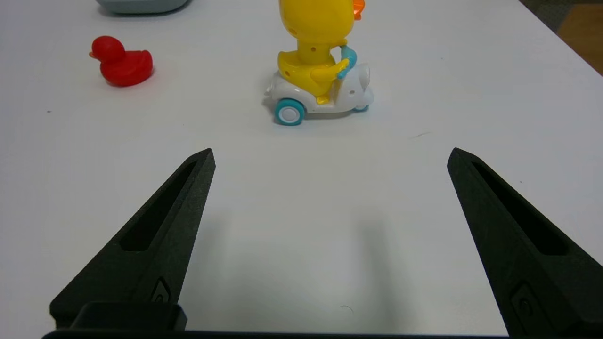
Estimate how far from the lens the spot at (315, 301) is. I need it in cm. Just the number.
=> 16.9
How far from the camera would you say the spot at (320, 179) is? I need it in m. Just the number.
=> 0.225
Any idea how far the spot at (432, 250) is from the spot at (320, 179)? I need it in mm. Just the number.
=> 88
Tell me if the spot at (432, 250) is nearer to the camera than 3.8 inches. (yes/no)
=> no
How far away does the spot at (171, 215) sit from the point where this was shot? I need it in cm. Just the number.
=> 8.4
